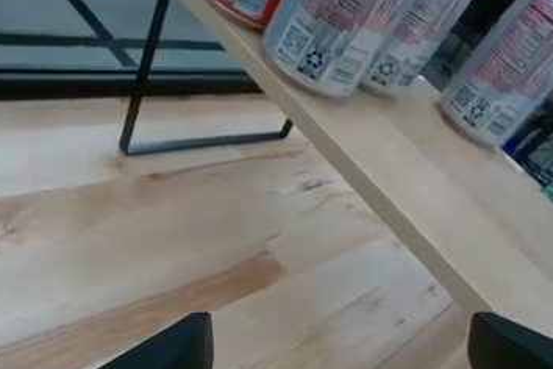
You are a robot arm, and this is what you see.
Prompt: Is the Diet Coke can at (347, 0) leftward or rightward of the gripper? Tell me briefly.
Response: Confirmed: right.

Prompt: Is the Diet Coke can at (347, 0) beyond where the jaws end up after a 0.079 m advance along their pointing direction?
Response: yes

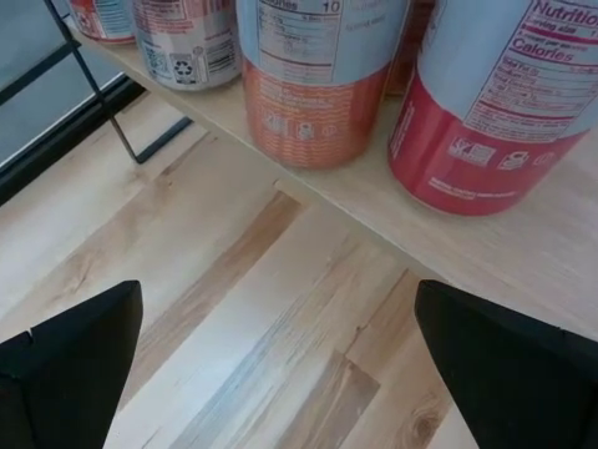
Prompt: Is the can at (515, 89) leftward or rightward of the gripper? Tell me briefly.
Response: Confirmed: right.

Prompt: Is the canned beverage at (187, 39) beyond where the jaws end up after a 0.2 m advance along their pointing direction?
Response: no

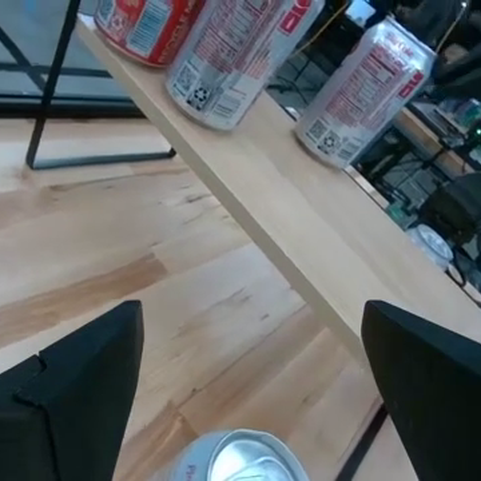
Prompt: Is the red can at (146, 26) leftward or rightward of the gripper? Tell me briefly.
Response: Confirmed: left.

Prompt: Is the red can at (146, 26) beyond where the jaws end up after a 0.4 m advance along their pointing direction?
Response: no

